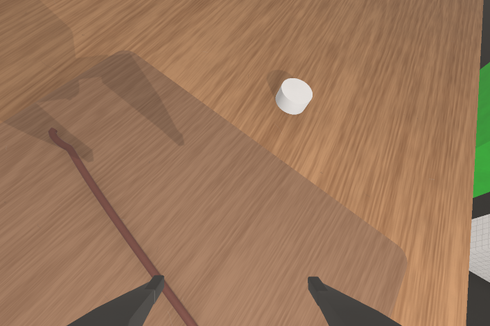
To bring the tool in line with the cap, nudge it right.
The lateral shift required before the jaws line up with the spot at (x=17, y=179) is 19.8 centimetres left.
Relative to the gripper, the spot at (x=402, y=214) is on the right.
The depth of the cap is 35.1 centimetres.
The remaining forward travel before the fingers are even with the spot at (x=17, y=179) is 9.9 centimetres.
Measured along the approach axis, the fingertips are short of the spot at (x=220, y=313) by 8.8 centimetres.
